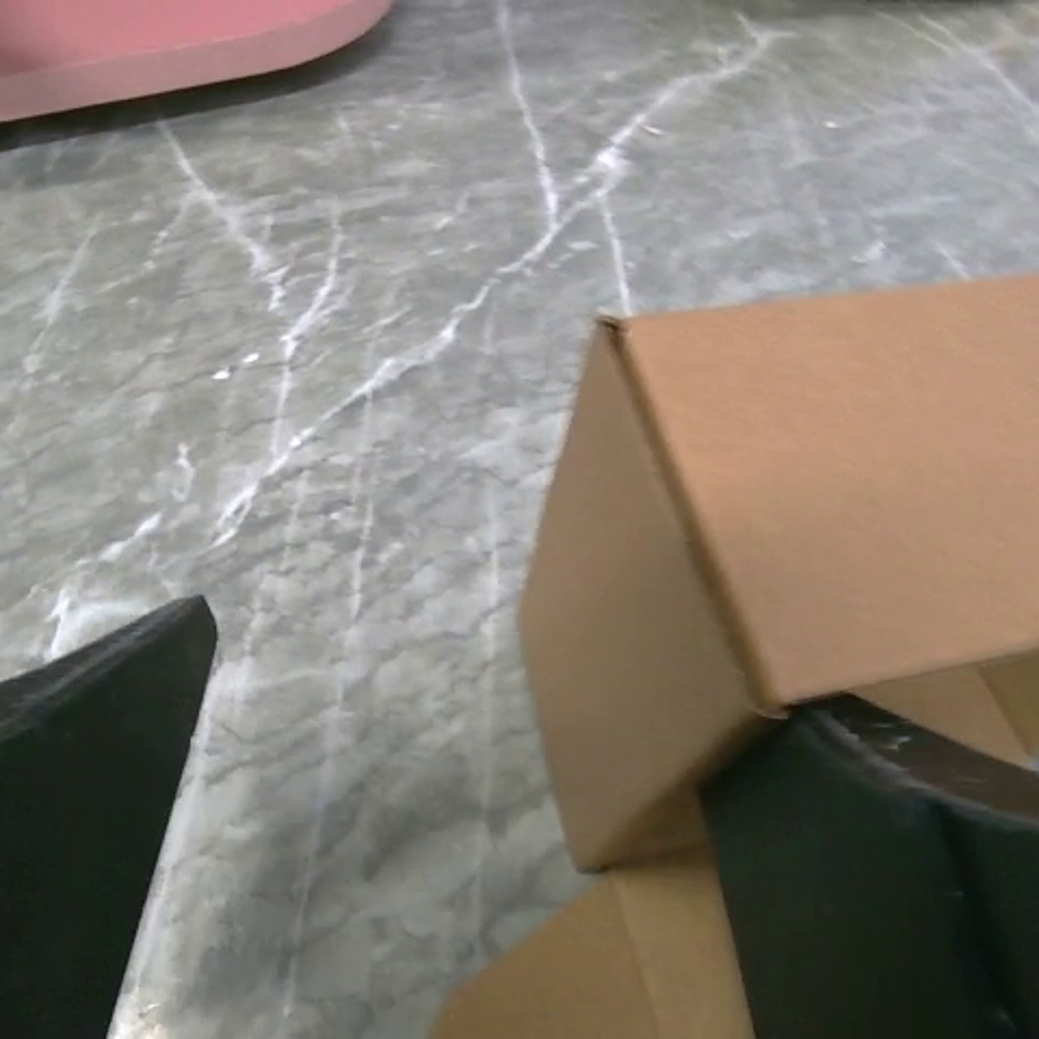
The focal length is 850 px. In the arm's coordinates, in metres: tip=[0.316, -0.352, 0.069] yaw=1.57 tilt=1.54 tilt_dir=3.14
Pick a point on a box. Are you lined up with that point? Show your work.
Box: at (888, 496)
Spot straight below the gripper: (430, 743)
Offset right in the picture ≈ 0.055 m
Offset up in the picture ≈ -0.007 m (as if seen from straight overhead; perspective puts the point's pixel above the landing spot)
Picture right, in the arm's axes = (cos(yaw), sin(yaw)) = (cos(1.57), sin(1.57)) = (0.001, 1.000)
Picture up, in the arm's axes = (-sin(yaw), cos(yaw)) = (-1.000, 0.001)
Move = offset right × picture right + offset up × picture up = 0.055 × (0.001, 1.000) + (-0.007) × (-1.000, 0.001) = (0.007, 0.055) m
Goal = tip + move = (0.316, -0.352) + (0.007, 0.055) = (0.323, -0.297) m
Length of the move = √(0.007² + 0.055²) = 0.055 m
Lined up (within 0.02 m)? 0.055 ≥ 0.02, so no
